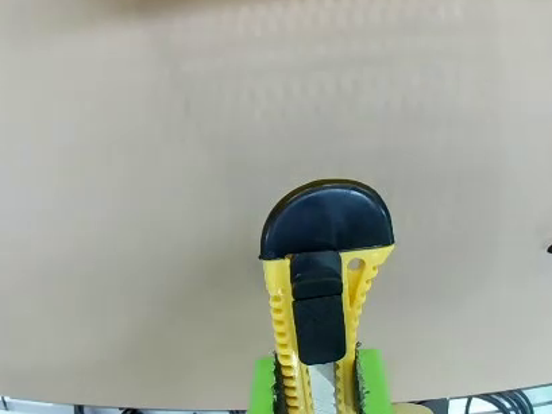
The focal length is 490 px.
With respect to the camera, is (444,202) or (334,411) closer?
(334,411)

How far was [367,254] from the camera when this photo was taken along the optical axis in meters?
0.124

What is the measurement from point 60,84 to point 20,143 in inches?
2.38

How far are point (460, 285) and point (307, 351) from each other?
0.264 meters

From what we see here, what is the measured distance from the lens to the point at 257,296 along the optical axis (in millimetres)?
369

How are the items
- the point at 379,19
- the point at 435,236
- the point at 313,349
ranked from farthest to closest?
the point at 435,236 > the point at 379,19 > the point at 313,349

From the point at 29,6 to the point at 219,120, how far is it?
0.191 meters

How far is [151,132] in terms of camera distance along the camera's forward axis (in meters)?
0.352

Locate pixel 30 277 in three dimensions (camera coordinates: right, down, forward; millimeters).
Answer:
(-214, 59, 385)

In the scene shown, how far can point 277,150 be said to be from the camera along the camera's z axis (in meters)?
0.347

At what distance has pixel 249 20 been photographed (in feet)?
1.086

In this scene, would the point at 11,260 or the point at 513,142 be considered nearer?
the point at 513,142

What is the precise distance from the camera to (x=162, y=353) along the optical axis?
0.387 meters

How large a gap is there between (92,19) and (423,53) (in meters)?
0.247

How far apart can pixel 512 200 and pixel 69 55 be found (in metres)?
0.356

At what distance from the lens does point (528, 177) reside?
0.334 meters

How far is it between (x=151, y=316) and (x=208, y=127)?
0.158 m

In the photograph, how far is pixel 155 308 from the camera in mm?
379

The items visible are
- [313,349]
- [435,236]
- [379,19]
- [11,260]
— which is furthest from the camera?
[11,260]

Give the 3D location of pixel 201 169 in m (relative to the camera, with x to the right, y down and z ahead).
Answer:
(-0.054, -0.028, 0.354)

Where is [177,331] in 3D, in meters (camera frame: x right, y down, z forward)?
(-0.080, 0.100, 0.381)

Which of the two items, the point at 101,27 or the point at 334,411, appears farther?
the point at 101,27

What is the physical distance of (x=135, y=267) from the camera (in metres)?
0.374
